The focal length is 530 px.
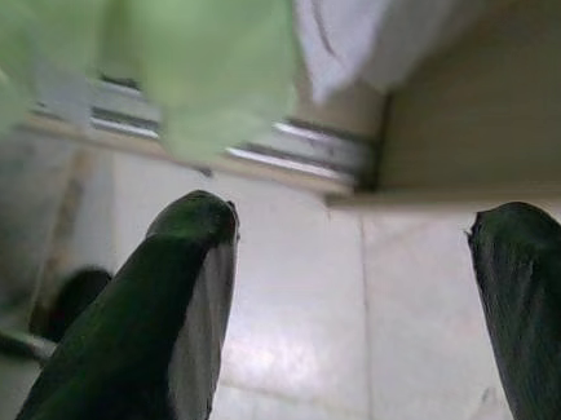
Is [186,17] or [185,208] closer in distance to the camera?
[185,208]

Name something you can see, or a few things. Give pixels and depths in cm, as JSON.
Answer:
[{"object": "green garment", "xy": [144, 8], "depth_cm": 20.8}]

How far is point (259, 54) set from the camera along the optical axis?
22.4 cm

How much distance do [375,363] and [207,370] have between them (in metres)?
0.659

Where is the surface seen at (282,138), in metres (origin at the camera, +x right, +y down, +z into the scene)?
(0.002, -0.074, 0.556)

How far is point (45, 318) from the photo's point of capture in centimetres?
59.5

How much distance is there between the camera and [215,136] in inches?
11.44

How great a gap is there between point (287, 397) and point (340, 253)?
0.190 meters

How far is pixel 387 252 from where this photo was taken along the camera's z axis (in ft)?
2.264

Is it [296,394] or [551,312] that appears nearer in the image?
[551,312]

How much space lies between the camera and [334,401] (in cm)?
68.4

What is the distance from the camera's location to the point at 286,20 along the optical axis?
0.656 feet

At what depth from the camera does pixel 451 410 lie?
731 millimetres

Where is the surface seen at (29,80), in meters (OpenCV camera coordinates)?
(-0.159, -0.082, 0.344)

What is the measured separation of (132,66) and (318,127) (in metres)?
0.334

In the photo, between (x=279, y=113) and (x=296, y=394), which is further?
(x=296, y=394)

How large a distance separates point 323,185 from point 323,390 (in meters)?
0.277

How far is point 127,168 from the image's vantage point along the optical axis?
0.603 metres
